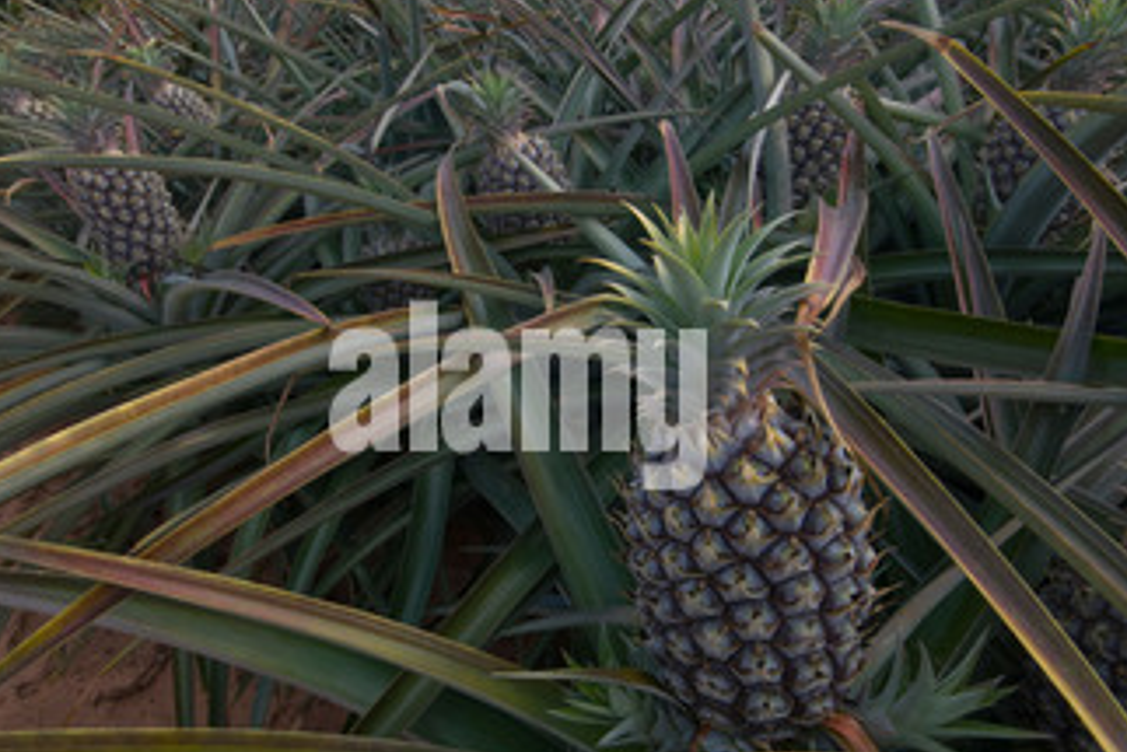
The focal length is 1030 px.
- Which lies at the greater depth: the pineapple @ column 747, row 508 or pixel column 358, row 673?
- pixel column 358, row 673
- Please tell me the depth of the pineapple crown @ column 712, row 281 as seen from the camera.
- approximately 54.0 cm
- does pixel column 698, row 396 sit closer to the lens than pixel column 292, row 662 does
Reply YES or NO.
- YES
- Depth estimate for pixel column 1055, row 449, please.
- approximately 68.9 cm
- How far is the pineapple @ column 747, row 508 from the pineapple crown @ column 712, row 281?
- approximately 12.1 cm
